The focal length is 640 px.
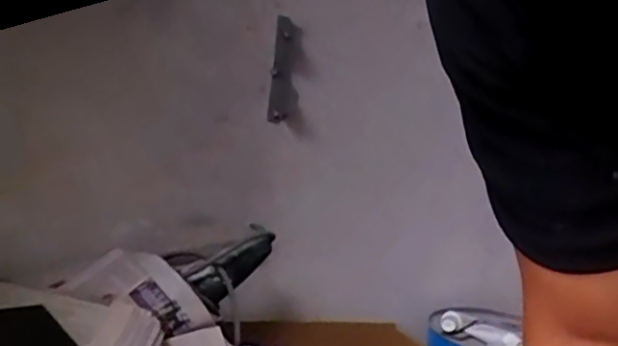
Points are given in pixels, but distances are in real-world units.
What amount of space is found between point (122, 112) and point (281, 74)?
14.23 inches

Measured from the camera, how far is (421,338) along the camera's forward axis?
1.224 metres

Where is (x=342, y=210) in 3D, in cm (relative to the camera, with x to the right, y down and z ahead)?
(6.1, 6.9, 115.4)

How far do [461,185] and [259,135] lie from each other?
45.4 cm

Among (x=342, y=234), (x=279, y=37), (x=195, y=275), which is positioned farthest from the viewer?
(x=342, y=234)

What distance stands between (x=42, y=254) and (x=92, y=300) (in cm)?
13.5

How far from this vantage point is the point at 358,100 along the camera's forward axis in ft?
3.757

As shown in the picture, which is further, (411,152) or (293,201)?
(411,152)

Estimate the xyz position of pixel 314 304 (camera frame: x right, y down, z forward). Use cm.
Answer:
(1.0, 23.0, 111.5)

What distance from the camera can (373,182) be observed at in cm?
119.2

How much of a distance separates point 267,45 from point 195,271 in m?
0.440

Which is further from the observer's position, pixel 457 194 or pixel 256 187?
pixel 457 194

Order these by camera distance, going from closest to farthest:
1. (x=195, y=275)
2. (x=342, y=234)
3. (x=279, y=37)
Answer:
(x=195, y=275) < (x=279, y=37) < (x=342, y=234)

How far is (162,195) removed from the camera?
3.233 feet

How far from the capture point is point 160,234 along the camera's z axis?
3.182 ft

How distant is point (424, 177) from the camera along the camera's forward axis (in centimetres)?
123.3

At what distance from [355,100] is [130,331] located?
58.4 cm

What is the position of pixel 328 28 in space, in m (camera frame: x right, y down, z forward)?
(0.033, -0.245, 1.078)

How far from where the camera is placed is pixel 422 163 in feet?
4.029

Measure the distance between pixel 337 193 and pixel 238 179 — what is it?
21.7 centimetres

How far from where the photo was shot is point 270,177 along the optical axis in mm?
1059

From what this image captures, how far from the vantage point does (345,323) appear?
114.8 centimetres

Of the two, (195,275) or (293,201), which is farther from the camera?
(293,201)
